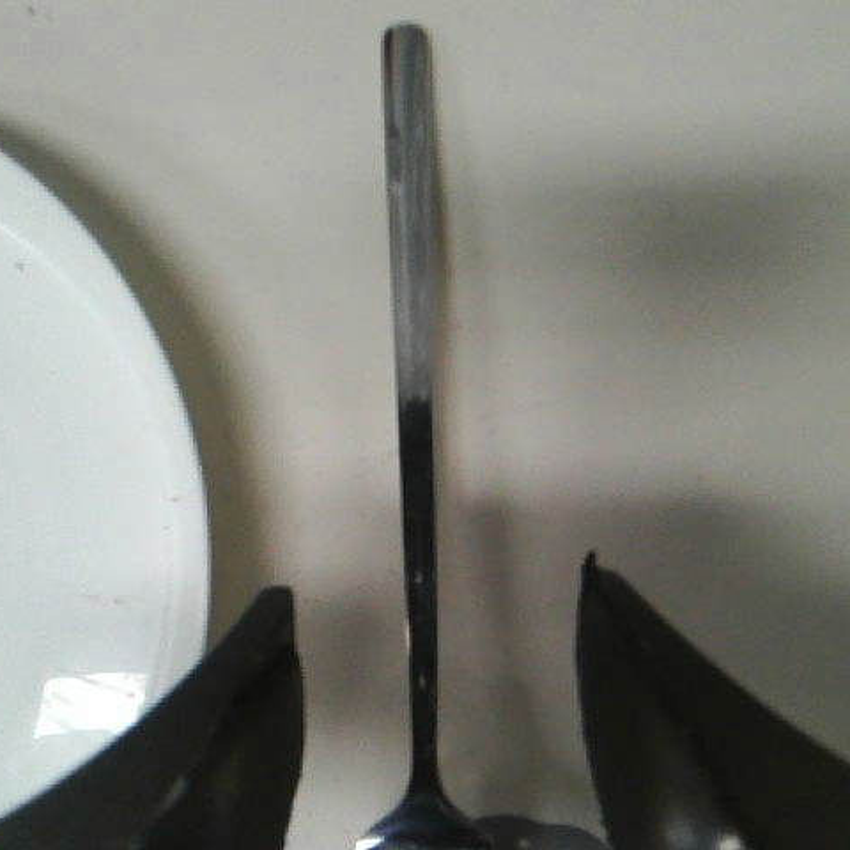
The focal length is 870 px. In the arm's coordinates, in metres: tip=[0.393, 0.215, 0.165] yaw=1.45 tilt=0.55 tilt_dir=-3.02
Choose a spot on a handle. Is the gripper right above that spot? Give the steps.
Handle: at (417, 353)
Where the gripper would land: (480, 619)
Error right in the image ≈ -0.010 m
Error up in the image ≈ 0.050 m
Image right, in the arm's axes = (cos(yaw), sin(yaw)) = (cos(1.45), sin(1.45)) = (0.121, 0.993)
Image up, in the arm's axes = (-sin(yaw), cos(yaw)) = (-0.993, 0.121)
Move = error right * image right + error up * image up = -0.010 * (0.121, 0.993) + 0.050 * (-0.993, 0.121) = (-0.051, -0.004) m
Target = tip + move = (0.393, 0.215) + (-0.051, -0.004) = (0.342, 0.211) m
Distance to move = sqrt((-0.051)^2 + (-0.004)^2) = 0.051 m
Lined up (within 0.02 m)? 0.051 >= 0.02, so no
